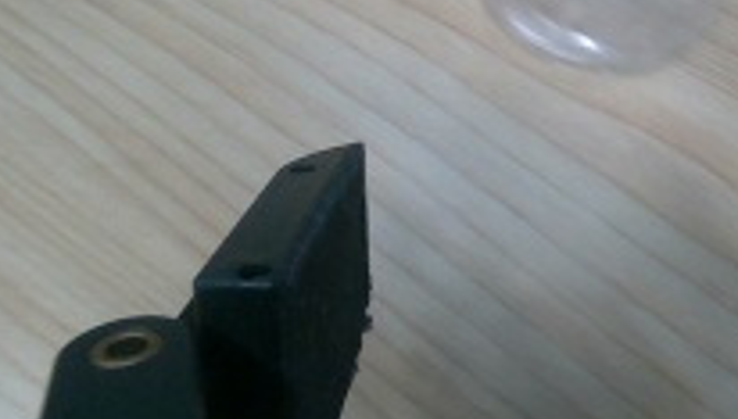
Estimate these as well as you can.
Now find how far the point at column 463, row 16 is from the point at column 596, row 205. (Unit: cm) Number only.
4.9
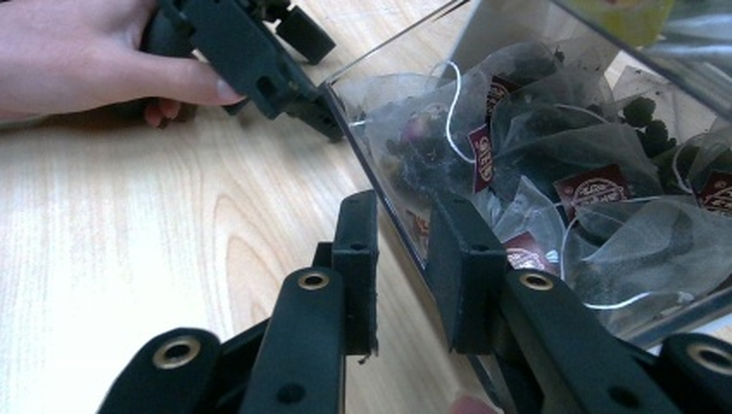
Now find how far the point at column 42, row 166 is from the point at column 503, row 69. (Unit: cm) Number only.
24.3
